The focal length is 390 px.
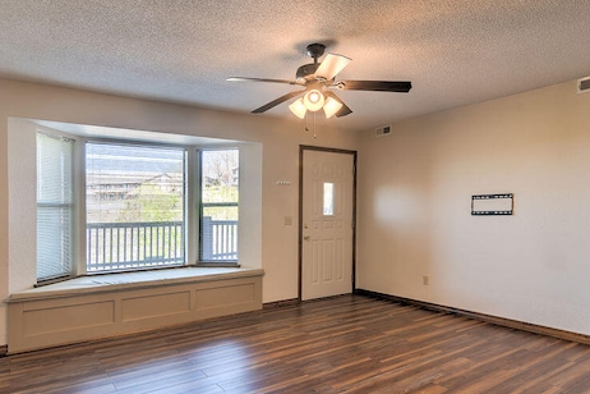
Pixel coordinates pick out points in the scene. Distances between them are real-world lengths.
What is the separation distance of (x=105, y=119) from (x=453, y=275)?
4.31m

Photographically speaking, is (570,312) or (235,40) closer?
(235,40)

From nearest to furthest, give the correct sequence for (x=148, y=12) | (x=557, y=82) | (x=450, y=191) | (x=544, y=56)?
(x=148, y=12), (x=544, y=56), (x=557, y=82), (x=450, y=191)

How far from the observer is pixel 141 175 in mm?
4794

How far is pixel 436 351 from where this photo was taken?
11.3 feet

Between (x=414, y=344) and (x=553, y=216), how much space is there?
1895 mm

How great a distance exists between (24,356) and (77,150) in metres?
2.20

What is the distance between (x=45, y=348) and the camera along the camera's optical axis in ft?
11.3

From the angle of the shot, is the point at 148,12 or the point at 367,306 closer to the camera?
the point at 148,12

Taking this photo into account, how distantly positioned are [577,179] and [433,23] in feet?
7.67

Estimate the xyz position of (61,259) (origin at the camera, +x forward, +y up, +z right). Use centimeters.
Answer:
(412, -67, -251)

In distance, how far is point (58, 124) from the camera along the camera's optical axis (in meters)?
3.86

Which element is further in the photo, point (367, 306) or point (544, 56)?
point (367, 306)

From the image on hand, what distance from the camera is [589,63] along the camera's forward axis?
3381 mm

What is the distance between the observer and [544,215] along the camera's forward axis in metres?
3.99

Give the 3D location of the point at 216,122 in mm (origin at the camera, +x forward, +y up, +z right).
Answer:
(4723, 876, -939)

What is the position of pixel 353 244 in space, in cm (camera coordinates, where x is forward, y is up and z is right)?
(596, -75, 89)

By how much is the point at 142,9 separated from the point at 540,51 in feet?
9.43

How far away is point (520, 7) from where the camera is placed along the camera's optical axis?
2444mm

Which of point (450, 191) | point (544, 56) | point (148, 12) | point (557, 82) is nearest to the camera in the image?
point (148, 12)

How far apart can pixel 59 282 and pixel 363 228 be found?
402 cm

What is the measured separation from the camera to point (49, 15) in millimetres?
2477

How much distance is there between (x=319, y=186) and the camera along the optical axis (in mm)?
5623
